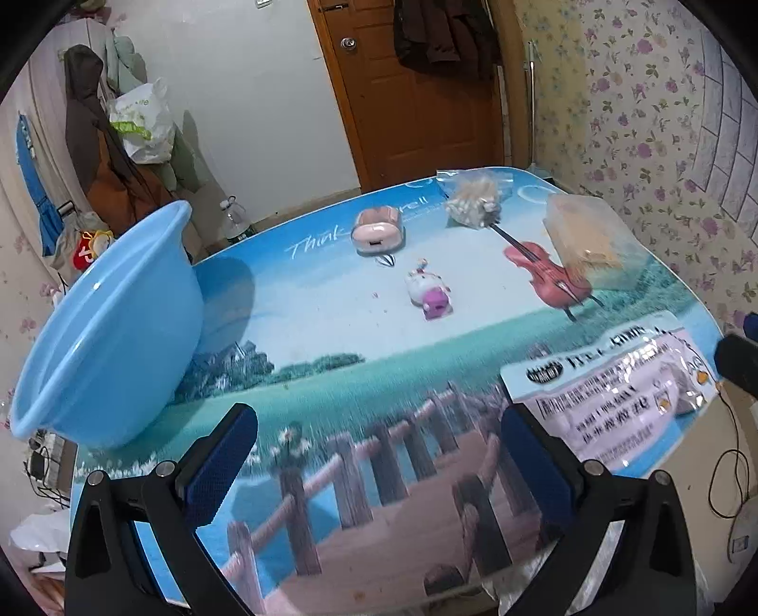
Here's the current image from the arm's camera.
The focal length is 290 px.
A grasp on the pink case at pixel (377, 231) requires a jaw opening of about 4.0 cm.
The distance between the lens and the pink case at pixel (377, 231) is 22.0 cm.
